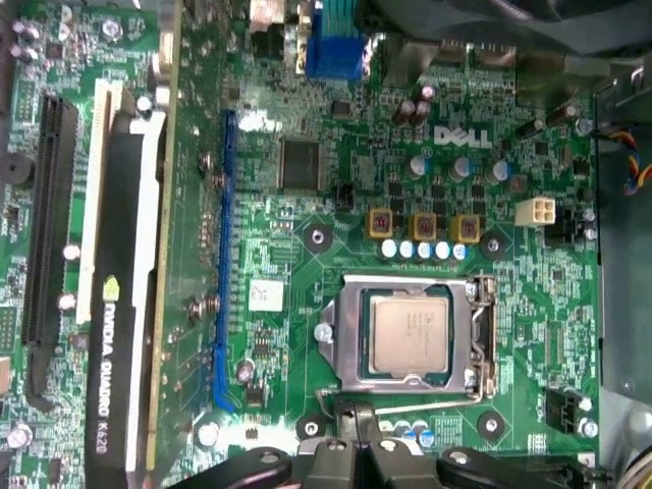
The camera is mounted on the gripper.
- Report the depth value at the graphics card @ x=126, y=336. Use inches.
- 3.4 in
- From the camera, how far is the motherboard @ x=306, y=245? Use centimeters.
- 16.3 cm
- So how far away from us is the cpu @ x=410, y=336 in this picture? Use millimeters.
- 160 mm
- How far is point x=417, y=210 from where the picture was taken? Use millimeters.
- 169 mm
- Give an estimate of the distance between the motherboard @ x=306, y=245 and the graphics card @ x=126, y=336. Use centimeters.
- 8.7 cm
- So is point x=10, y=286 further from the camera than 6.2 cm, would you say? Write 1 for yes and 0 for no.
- 1
